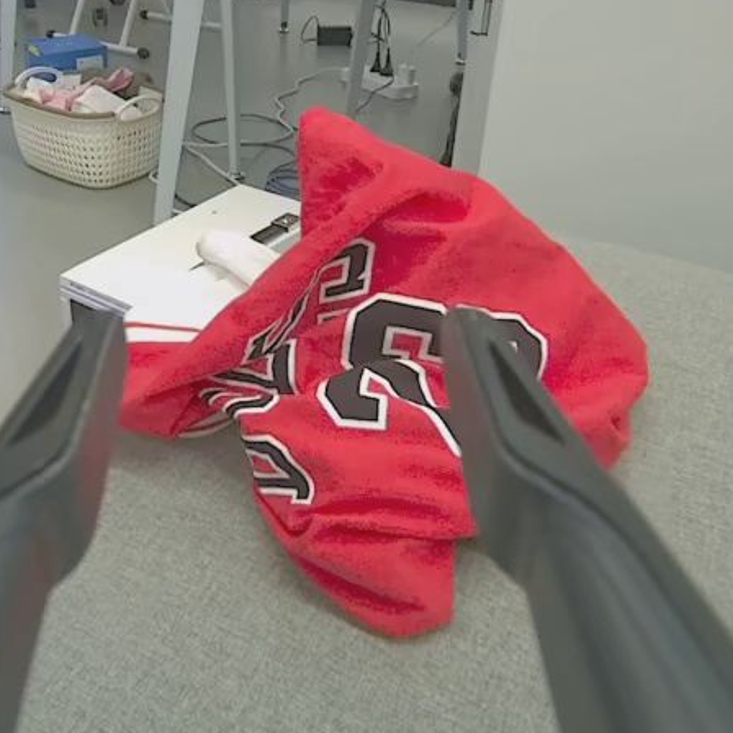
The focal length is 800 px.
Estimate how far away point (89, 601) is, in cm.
28.2
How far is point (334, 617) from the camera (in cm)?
26.8
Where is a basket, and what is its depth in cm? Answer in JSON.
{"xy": [97, 149], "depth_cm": 143.2}
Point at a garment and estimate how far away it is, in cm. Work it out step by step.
Position in the image: (308, 367)
Edge pixels: (262, 512), (521, 216)
Size in the image = √((521 − 262)² + (512 − 216)²) = 393 px
True size ≈ 15.5 cm
Depth = focal length × true size ÷ size in the image = 800 × 15.5 ÷ 393 = 31.6 cm
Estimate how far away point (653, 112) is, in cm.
69.5
